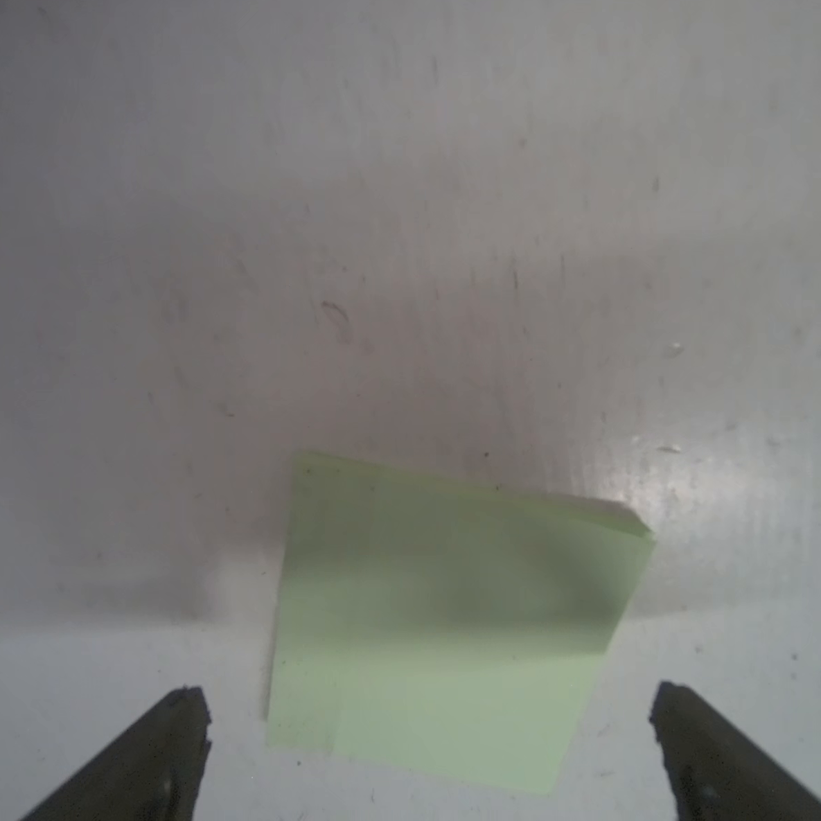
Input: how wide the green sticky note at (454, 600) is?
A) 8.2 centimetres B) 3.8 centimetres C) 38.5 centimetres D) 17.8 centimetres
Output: A
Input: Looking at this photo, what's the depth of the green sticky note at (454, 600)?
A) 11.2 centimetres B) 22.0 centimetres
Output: A
